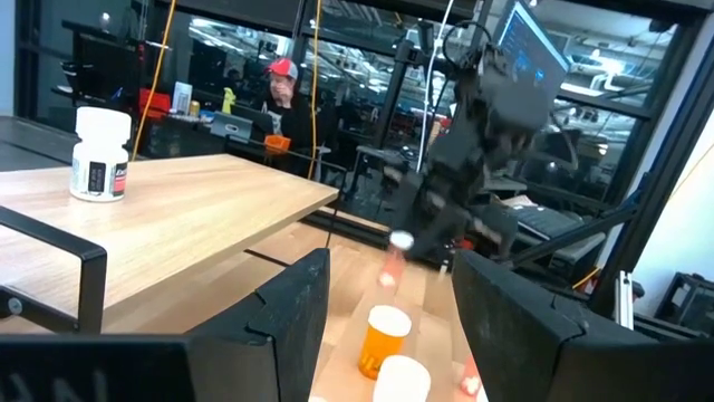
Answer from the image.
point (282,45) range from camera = 308.0 cm
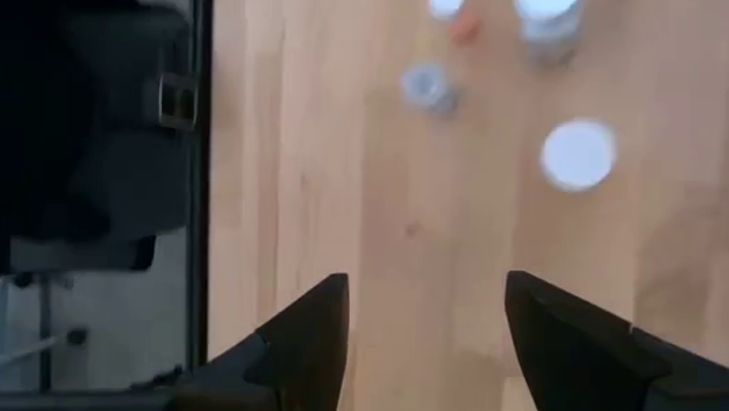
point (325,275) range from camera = 43.5 cm
